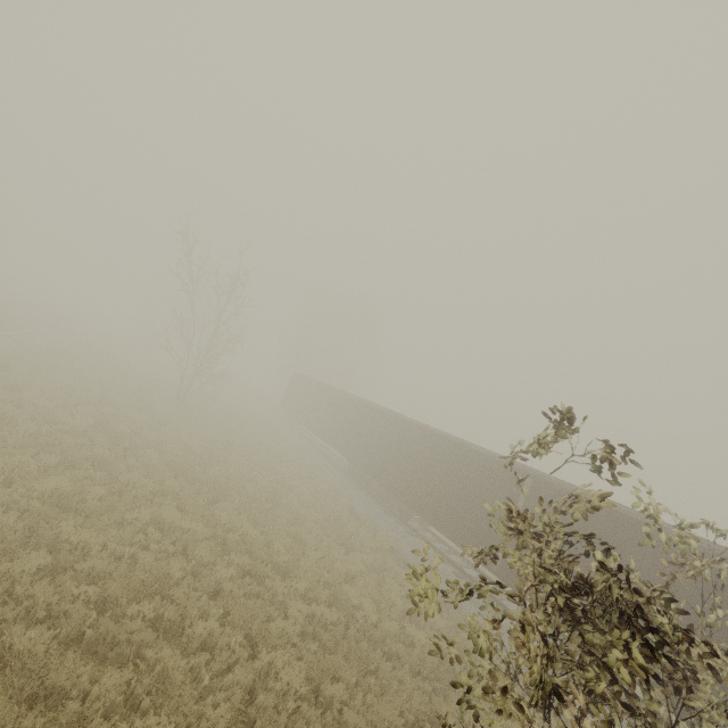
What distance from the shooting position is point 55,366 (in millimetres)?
18984

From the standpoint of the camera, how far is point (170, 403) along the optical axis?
75.4 ft

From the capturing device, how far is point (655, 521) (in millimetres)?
3889

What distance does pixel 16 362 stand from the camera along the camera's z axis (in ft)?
53.4

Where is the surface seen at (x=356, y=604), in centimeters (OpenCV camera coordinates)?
(-19, 621, 939)

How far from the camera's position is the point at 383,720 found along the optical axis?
6074 mm

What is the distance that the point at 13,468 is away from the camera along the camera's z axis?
8.90 m

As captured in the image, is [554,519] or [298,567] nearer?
[554,519]

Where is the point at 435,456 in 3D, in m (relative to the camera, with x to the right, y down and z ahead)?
(3.31, 4.31, 16.92)

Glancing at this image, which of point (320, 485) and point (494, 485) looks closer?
point (494, 485)

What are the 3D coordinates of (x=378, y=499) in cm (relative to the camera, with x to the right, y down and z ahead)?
(79, 756, 2023)

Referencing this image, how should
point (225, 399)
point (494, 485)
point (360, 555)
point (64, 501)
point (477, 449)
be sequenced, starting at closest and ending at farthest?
point (64, 501)
point (360, 555)
point (494, 485)
point (477, 449)
point (225, 399)

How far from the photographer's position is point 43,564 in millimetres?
6633

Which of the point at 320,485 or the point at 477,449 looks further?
the point at 320,485

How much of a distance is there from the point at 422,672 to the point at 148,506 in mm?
7935

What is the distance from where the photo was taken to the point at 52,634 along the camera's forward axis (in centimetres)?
542

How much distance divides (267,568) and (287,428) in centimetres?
2322

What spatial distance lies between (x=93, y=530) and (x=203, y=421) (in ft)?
51.7

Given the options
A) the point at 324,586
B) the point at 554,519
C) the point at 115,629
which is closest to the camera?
the point at 554,519

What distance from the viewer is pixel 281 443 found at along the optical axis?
25.3 metres
